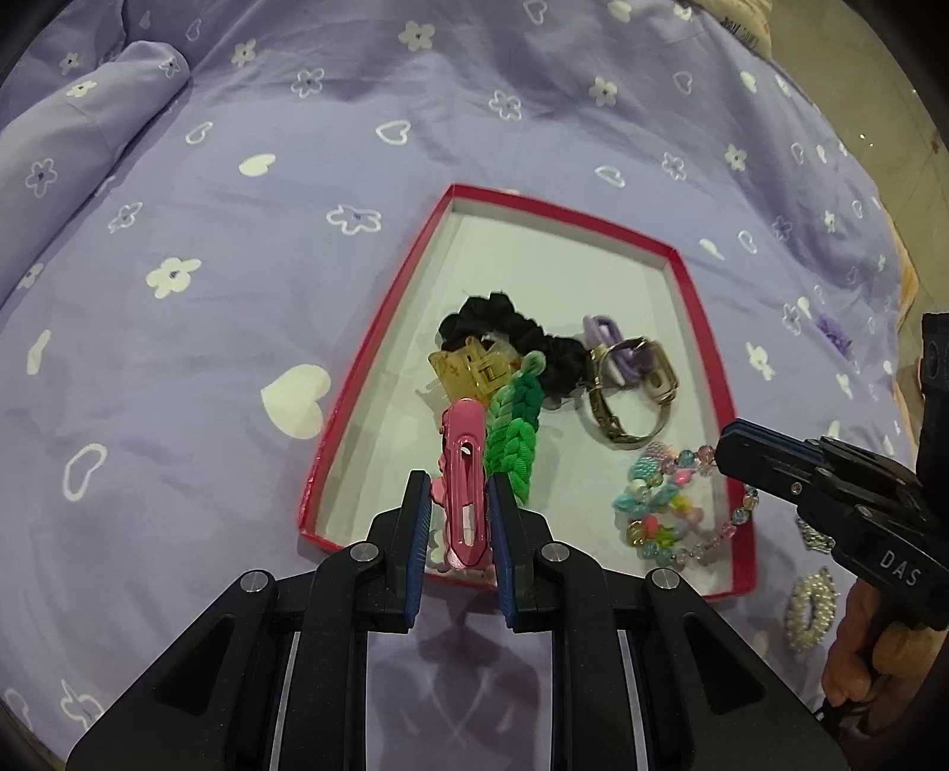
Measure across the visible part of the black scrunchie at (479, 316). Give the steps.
Physical size ~ 7.9 cm
Edges: (454, 313), (583, 370)
Size in the image = sqrt((583 - 454)**2 + (370 - 313)**2) = 141 px
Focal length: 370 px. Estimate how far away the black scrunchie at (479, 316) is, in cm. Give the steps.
Depth = focal length * physical size / size in the image = 370 * 7.9 / 141 = 20.7 cm
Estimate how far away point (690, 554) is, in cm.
15.0
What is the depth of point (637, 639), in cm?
6.1
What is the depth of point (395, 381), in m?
0.188
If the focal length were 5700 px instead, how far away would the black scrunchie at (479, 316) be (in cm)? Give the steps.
Depth = focal length * physical size / size in the image = 5700 * 7.9 / 141 = 319.4 cm
